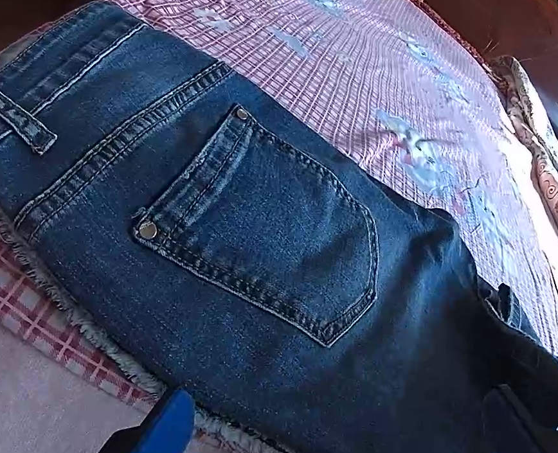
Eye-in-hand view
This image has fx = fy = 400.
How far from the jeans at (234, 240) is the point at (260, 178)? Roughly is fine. 4 centimetres
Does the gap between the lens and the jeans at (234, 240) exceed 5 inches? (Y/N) Y
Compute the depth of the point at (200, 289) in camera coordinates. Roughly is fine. 16 centimetres
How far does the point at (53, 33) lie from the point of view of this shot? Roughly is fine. 17 centimetres
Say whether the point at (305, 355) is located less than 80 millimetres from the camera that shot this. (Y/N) N
